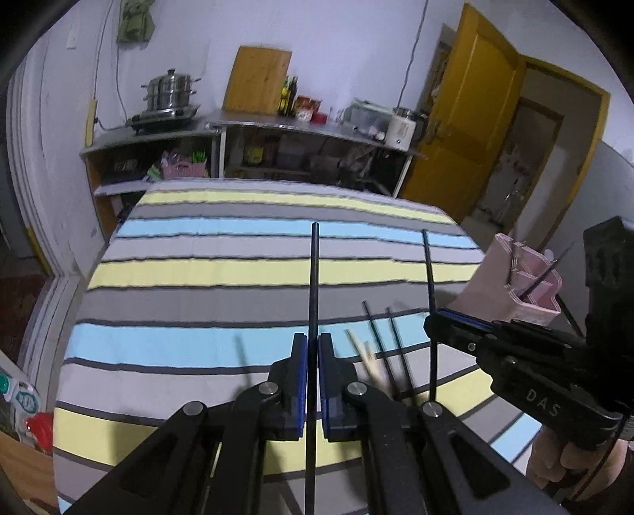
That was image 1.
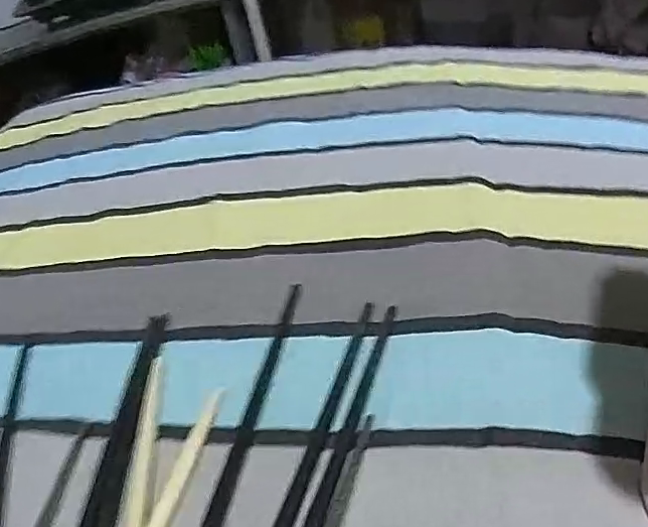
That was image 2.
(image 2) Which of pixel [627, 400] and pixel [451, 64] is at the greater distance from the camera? Pixel [451, 64], it's more distant.
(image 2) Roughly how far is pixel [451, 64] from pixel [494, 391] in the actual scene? Around 34.0 centimeters, point to point.
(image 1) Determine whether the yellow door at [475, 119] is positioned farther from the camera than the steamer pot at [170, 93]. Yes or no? Yes.
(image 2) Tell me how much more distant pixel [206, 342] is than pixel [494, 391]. Something like 4.2 centimeters.
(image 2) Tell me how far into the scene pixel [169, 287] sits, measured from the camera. The camera is 27.3 centimeters from pixel [169, 287].
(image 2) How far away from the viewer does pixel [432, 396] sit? Estimated at 19.8 centimeters.
